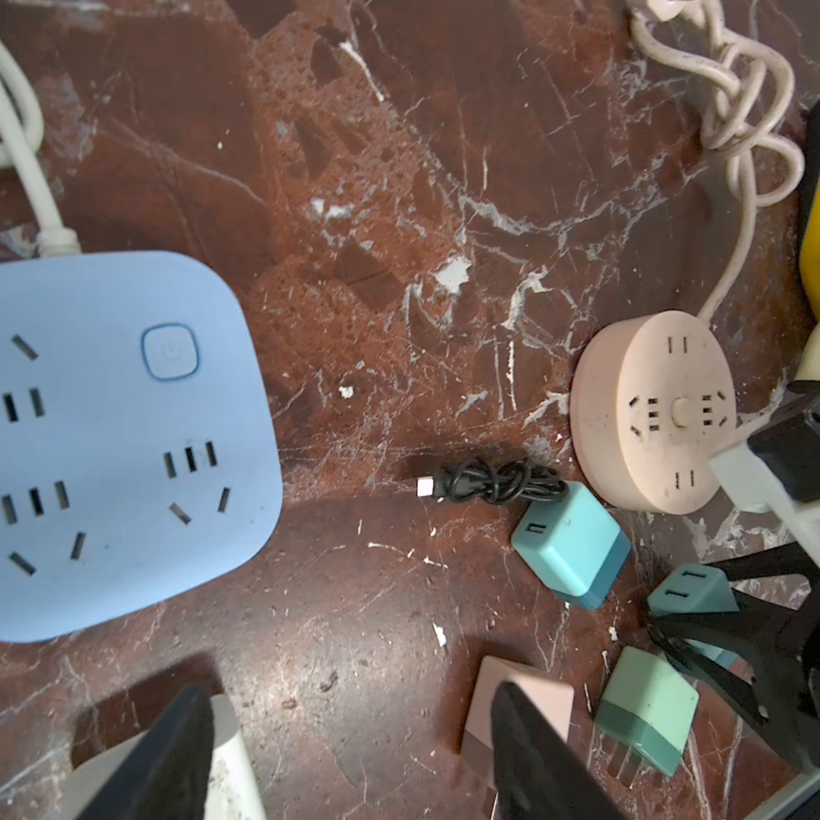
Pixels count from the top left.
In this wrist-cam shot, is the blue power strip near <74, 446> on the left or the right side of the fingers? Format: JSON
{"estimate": "left"}
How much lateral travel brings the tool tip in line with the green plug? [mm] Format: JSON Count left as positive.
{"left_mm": -148}
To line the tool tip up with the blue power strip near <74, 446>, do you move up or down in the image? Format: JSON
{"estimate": "up"}
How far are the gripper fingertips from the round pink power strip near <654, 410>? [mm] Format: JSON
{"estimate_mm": 226}
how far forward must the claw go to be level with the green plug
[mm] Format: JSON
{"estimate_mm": 98}
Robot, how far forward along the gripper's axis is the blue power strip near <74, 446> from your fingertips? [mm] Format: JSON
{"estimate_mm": 59}
